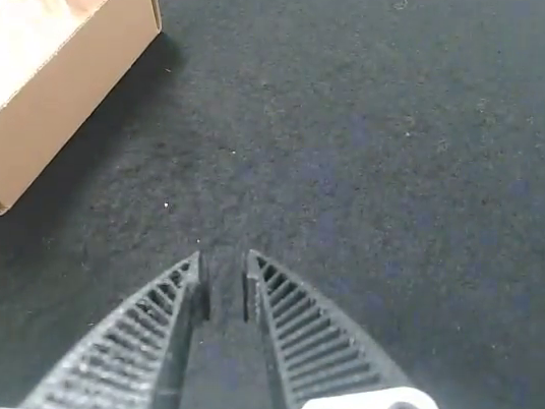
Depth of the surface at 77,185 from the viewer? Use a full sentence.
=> Looking through the camera, the surface at 77,185 is about 22.5 centimeters away.
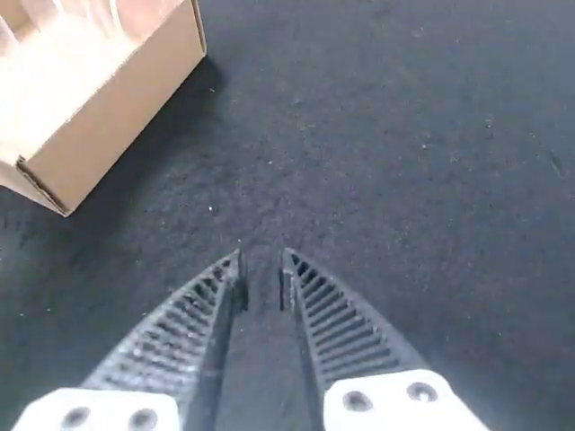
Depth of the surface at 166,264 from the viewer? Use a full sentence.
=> Looking through the camera, the surface at 166,264 is about 20.7 centimeters away.
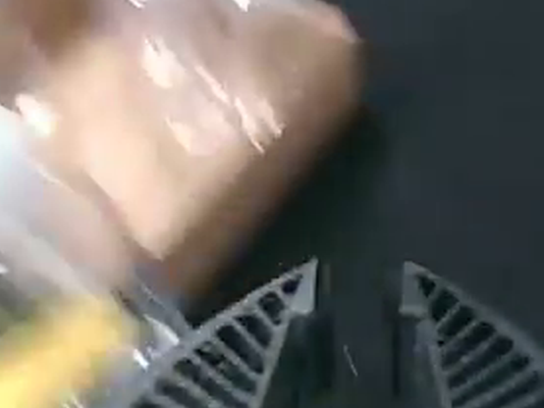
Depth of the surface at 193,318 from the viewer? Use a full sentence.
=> Looking through the camera, the surface at 193,318 is about 33.9 centimeters away.
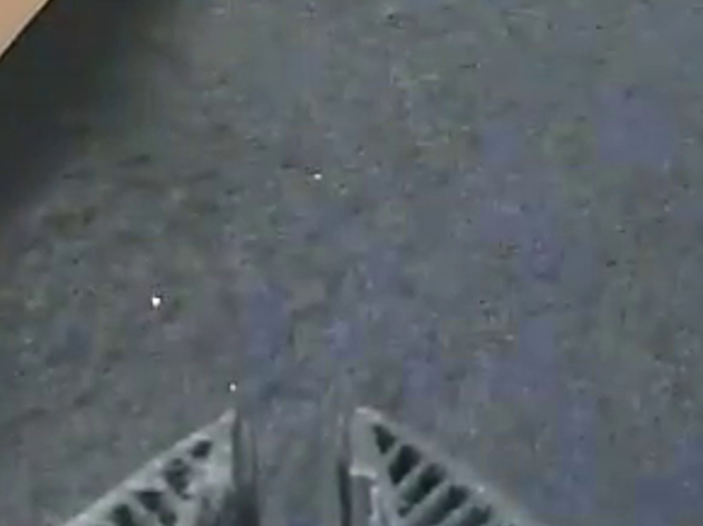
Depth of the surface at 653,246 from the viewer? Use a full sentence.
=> Looking through the camera, the surface at 653,246 is about 22.6 centimeters away.
